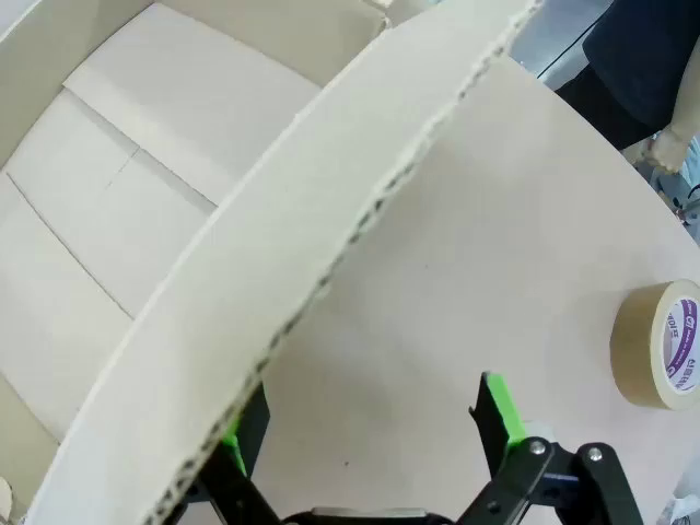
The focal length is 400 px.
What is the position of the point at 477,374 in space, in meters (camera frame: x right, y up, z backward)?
(0.090, -0.073, -0.259)

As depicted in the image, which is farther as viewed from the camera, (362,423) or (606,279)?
(606,279)

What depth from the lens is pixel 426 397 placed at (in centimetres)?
25.3

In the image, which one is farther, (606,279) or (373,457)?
(606,279)

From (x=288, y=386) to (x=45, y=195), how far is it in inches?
9.79

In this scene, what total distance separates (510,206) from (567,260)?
66 millimetres

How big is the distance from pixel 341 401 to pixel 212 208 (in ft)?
0.520

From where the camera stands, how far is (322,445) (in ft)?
0.790

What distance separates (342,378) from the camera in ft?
0.819

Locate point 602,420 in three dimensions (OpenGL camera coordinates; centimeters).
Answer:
(21.2, -12.5, -26.2)

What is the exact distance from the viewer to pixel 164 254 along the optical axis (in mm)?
249

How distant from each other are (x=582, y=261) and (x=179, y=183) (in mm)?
321

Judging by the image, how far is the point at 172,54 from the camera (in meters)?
0.275

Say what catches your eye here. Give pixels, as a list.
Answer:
- tape roll (662, 345)

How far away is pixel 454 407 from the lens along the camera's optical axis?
25.4 cm

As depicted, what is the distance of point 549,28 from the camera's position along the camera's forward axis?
1460mm

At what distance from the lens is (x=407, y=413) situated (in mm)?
250
